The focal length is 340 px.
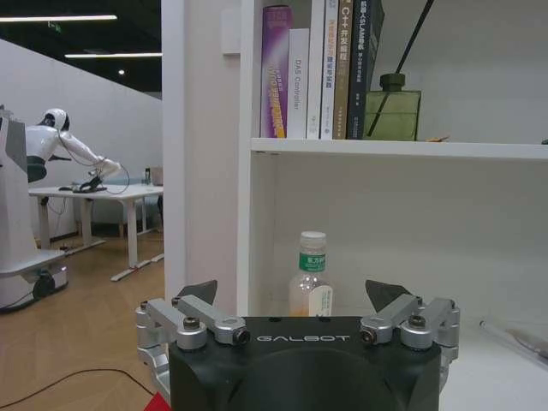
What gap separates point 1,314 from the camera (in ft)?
7.30

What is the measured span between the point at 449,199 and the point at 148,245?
3873mm

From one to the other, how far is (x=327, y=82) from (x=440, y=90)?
0.939 ft

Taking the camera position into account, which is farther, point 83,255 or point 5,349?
point 83,255

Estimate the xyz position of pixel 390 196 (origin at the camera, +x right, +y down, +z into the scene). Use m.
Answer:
(0.238, -0.028, 0.696)

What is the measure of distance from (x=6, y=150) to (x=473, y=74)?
260.0cm

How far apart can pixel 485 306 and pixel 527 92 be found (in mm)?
430

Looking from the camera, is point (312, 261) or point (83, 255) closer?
point (312, 261)

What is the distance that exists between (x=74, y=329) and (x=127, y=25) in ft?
18.12

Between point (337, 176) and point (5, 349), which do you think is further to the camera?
point (5, 349)

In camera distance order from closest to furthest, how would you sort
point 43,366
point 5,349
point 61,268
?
point 43,366 < point 5,349 < point 61,268

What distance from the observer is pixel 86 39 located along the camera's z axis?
5.66 metres

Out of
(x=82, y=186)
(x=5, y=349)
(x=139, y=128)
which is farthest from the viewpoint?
(x=139, y=128)

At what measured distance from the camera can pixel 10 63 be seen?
3352 mm

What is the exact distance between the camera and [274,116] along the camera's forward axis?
20.93 inches

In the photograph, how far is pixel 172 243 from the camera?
2.577ft

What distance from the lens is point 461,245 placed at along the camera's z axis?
68.6cm

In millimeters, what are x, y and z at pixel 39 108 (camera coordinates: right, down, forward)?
(-2589, -1122, 3659)

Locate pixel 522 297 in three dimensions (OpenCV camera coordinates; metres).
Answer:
(0.505, 0.178, 0.680)

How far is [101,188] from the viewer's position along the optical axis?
3.15 meters

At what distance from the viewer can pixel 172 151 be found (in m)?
0.76

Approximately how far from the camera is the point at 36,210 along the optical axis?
136.45 inches

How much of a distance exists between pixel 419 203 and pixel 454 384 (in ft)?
1.10
